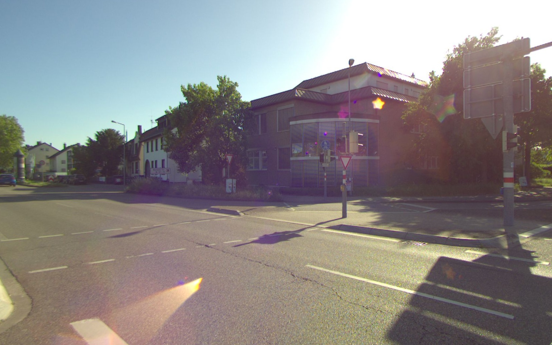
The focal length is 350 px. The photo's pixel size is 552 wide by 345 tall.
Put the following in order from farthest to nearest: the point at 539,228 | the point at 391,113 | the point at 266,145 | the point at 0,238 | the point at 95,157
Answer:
the point at 95,157 > the point at 266,145 > the point at 391,113 > the point at 539,228 > the point at 0,238

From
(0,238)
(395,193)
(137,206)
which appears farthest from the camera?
(395,193)

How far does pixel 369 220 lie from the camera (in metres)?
11.2

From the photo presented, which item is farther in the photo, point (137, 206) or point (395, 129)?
point (395, 129)

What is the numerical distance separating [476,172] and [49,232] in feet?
121

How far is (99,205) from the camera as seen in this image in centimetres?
1647

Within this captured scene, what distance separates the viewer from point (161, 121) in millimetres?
50186

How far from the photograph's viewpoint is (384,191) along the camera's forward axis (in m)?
23.7

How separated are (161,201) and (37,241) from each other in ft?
36.9

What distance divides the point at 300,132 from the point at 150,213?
810 inches

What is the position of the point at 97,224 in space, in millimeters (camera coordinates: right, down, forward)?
(-5187, 1452, 10266)

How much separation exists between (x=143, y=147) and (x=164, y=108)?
2012cm

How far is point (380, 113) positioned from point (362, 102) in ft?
7.35

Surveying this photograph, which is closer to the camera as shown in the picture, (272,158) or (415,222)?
(415,222)

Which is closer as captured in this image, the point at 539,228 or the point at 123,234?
the point at 123,234

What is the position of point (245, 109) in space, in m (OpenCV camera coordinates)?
(-3.03, -6.09, 34.99)

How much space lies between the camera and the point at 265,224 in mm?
10488

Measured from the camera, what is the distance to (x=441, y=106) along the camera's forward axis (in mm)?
25547

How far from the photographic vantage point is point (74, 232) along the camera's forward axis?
348 inches

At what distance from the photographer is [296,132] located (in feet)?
106

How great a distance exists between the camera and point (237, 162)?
33.7 m

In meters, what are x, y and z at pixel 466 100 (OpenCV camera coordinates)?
(6.76, -2.47, 12.09)

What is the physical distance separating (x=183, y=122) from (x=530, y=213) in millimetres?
28673
